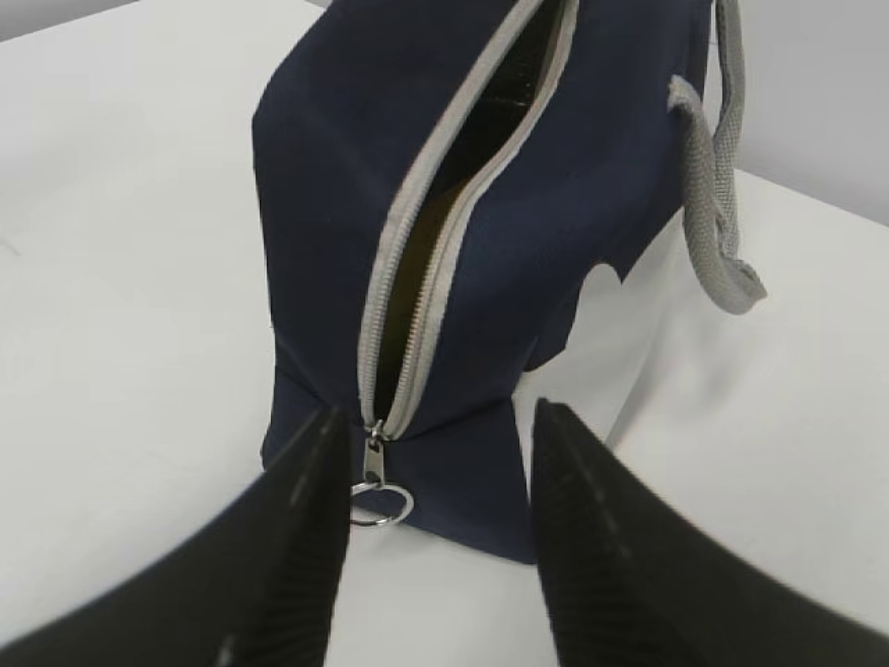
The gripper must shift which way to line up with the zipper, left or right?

Left, judging by the image.

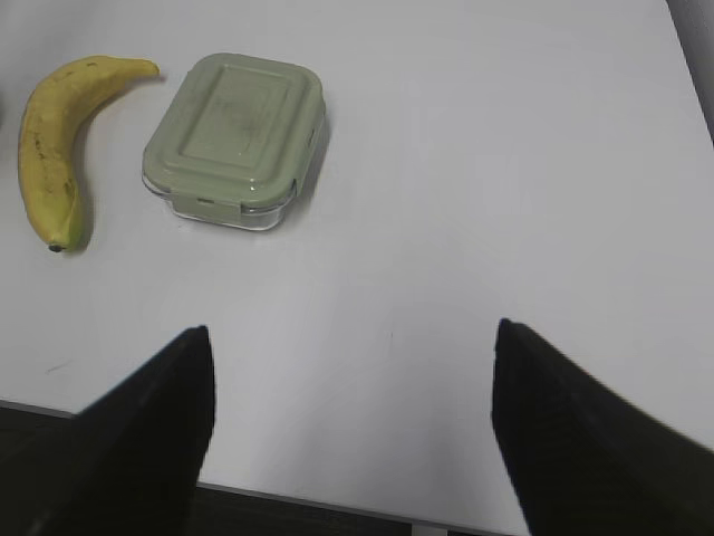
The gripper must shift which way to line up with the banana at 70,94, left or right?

Left, judging by the image.

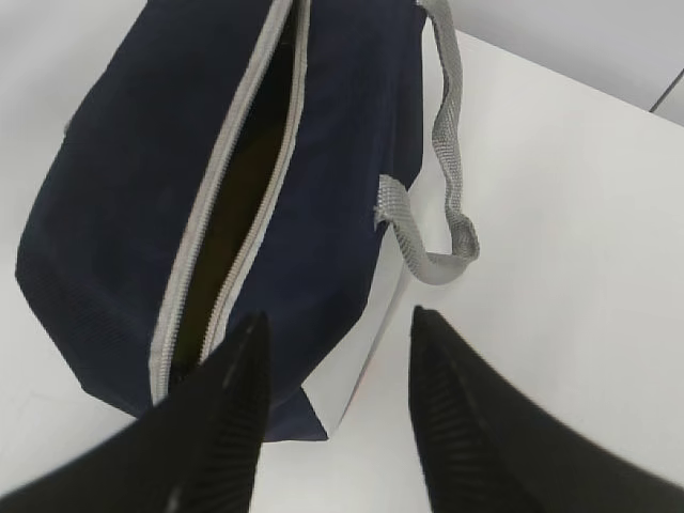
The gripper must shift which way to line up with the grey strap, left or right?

Right, judging by the image.

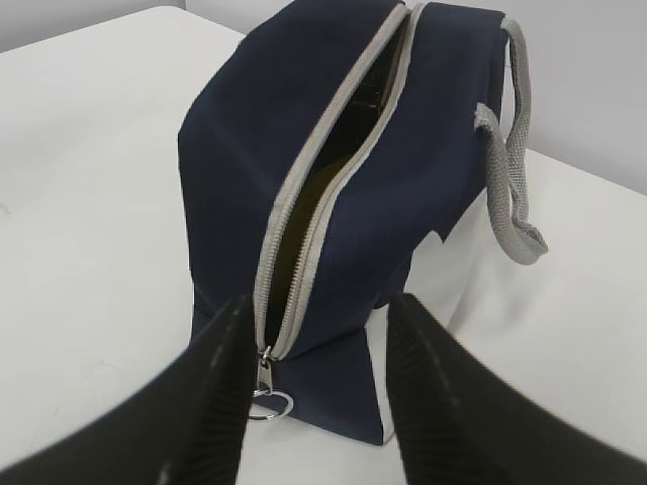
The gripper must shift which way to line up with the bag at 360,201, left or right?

Right, judging by the image.

